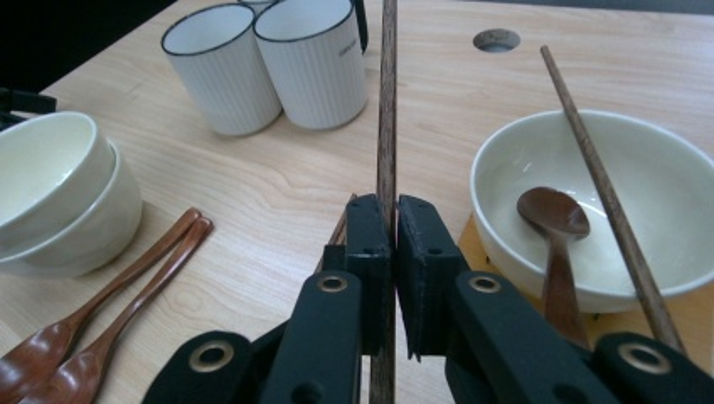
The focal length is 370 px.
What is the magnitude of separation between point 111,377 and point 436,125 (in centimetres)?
31.4

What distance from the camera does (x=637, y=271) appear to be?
5.85 inches

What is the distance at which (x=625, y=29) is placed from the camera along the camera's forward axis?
375 millimetres

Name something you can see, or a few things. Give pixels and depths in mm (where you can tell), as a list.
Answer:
- white bowl [524,244]: 229 mm
- dark wooden chopstick [384,93]
- brown spoon [549,212]: 221 mm

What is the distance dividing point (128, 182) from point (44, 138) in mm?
83

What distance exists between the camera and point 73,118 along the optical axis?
0.28 meters

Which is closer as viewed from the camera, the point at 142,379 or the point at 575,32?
the point at 142,379

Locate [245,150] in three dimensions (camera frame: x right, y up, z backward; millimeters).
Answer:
(-108, 50, -356)

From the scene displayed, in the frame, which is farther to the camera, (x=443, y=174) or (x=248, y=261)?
(x=443, y=174)

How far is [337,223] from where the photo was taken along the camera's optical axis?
0.28 metres

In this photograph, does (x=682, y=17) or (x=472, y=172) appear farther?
(x=682, y=17)

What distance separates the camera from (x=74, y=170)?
235mm

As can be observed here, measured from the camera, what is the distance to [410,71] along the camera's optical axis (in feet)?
1.28

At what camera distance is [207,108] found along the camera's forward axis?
1.113 feet

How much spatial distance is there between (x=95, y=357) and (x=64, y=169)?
0.530 feet

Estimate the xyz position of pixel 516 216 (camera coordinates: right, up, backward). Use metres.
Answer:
(0.104, -0.009, -0.237)

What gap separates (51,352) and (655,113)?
0.49 meters

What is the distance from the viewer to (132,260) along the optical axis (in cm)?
29.6
